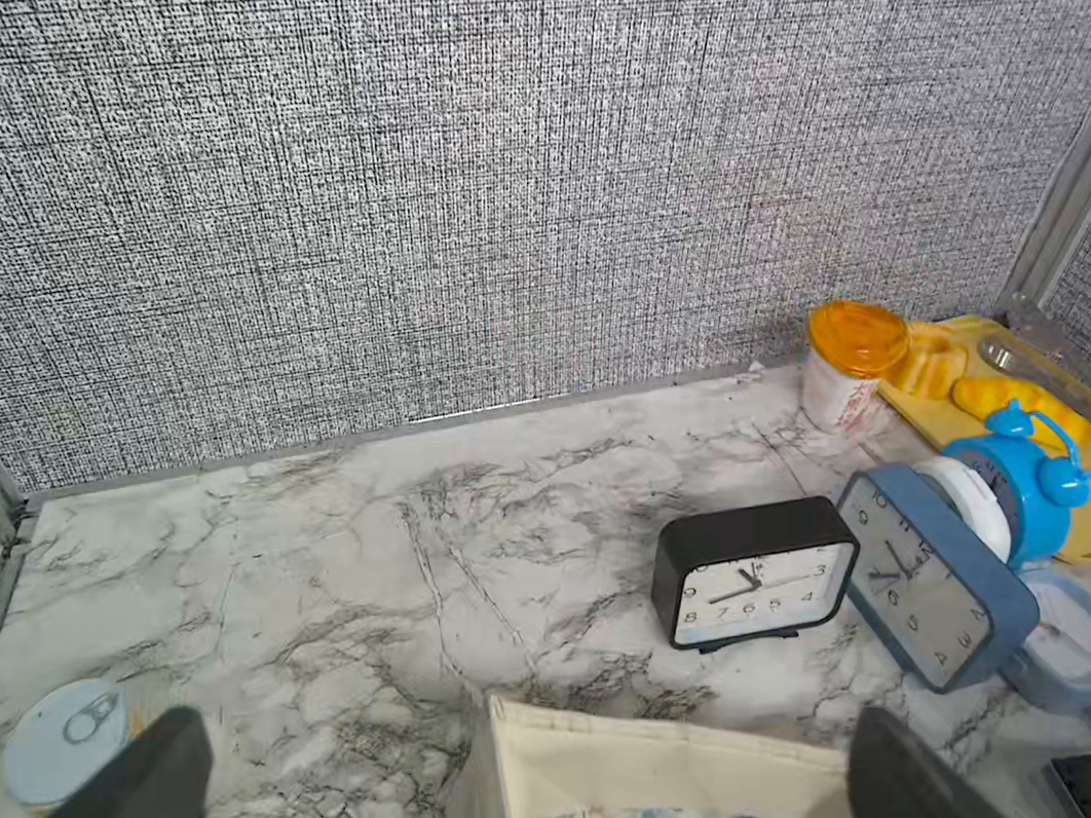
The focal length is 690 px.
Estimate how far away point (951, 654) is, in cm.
49.8
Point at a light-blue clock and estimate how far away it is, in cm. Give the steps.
Position in the image: (939, 596)
Edges: (871, 625), (971, 529)
Span in the image = √((971 − 871)² + (625 − 529)²) = 139 px
Physical span ≈ 10.7 cm
Depth = focal length × physical span ÷ span in the image = 690 × 10.7 ÷ 139 = 53.1 cm
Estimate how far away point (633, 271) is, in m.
0.73
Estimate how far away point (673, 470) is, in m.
0.68
